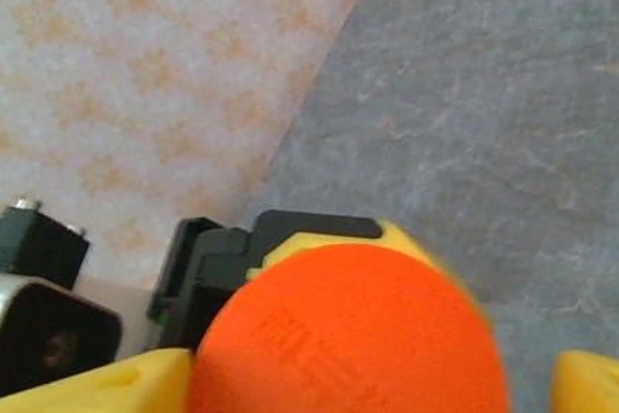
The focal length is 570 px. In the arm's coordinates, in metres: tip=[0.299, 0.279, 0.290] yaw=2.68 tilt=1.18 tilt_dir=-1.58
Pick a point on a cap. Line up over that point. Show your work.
Cap: pixel (348, 380)
Going straight down, the gripper lands at: (377, 377)
Error right in the image ≈ 0.002 m
Error up in the image ≈ -0.002 m
Image right, in the arm's axes = (cos(yaw), sin(yaw)) = (cos(2.68), sin(2.68)) = (-0.895, 0.445)
Image up, in the arm's axes = (-sin(yaw), cos(yaw)) = (-0.445, -0.895)
Move = error right × image right + error up × image up = 0.002 × (-0.895, 0.445) + (-0.002) × (-0.445, -0.895) = (-0.001, 0.003) m
Target = tip + move = (0.299, 0.279) + (-0.001, 0.003) = (0.298, 0.282) m
Distance to move = √((-0.001)² + 0.003²) = 0.003 m
Lined up to begin with (within 0.02 m)? 0.003 < 0.02, so yes
